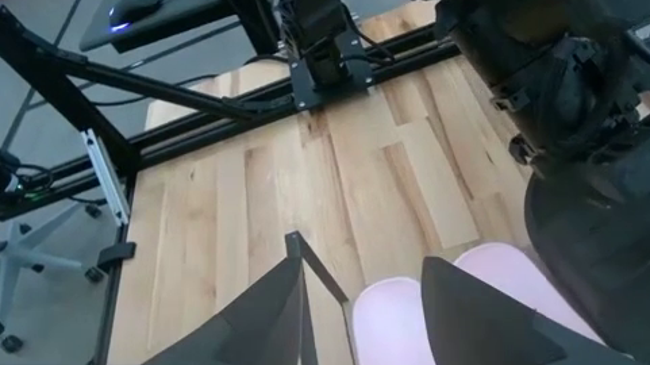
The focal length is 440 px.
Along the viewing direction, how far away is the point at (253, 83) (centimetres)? approx. 78.7 centimetres
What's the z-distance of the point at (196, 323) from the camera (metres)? approx. 0.522 metres
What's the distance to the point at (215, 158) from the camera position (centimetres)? approx. 70.1 centimetres
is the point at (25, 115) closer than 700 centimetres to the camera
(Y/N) Y
